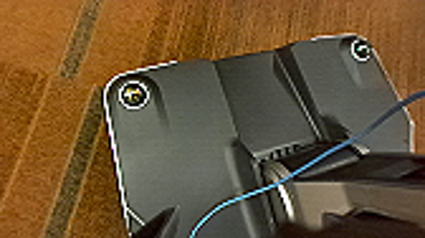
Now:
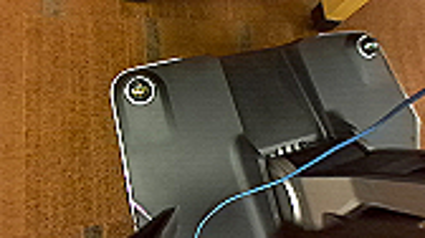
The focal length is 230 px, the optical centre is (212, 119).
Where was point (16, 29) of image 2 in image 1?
out of view
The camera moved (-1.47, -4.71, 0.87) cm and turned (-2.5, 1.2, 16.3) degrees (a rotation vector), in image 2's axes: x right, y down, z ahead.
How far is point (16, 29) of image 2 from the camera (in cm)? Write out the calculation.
In image 1: out of view, so can't triangulate
Depth by eye ≈ 67.2 cm
